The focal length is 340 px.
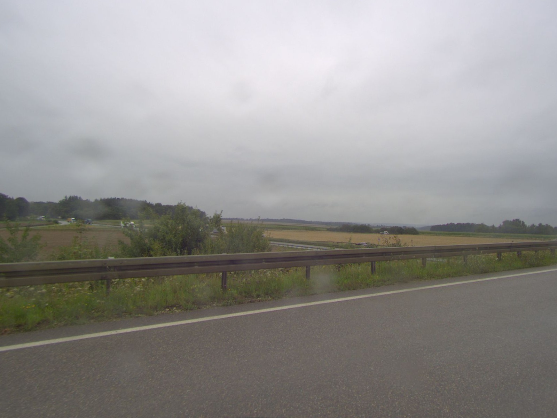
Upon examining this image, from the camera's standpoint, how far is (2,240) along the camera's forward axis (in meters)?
10.4

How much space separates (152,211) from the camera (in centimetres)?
1169

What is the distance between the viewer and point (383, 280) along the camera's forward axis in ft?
25.4

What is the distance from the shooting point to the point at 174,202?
40.2 feet

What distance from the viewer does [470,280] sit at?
26.2 feet

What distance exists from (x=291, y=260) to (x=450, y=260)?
6129 millimetres

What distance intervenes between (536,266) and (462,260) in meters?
2.57

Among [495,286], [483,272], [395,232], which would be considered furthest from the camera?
[395,232]

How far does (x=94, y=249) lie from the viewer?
8.77m

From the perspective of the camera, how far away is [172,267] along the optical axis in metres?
5.48

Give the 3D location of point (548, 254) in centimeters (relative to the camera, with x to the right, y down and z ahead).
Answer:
(989, 162, 1320)

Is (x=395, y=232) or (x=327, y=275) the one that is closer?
(x=327, y=275)

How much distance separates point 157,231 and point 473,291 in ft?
27.8

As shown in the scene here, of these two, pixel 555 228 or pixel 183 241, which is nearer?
pixel 183 241

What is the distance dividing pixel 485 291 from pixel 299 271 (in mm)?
3577

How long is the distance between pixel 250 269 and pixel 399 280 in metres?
3.30

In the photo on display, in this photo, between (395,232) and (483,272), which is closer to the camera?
(483,272)

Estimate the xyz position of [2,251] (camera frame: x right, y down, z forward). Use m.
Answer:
(-8.98, 1.32, 10.65)

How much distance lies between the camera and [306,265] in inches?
292

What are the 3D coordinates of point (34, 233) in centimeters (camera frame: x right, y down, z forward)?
(-798, 76, 1075)

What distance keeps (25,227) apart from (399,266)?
11606 mm

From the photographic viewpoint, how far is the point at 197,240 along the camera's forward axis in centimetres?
1150

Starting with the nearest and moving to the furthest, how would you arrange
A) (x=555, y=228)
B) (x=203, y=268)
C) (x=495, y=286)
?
(x=203, y=268)
(x=495, y=286)
(x=555, y=228)
